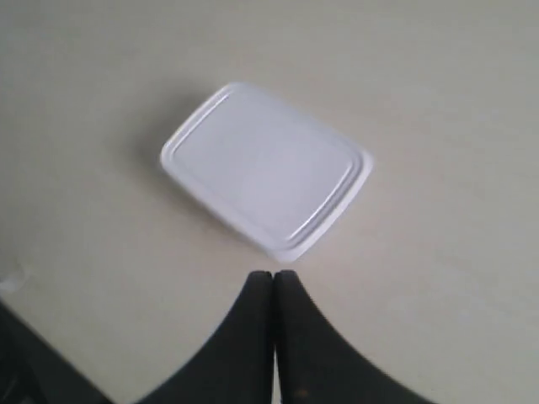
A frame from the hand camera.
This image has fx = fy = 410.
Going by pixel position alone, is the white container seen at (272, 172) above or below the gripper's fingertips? above
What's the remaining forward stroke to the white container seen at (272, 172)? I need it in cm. approx. 28.5 centimeters
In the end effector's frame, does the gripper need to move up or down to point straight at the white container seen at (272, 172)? down
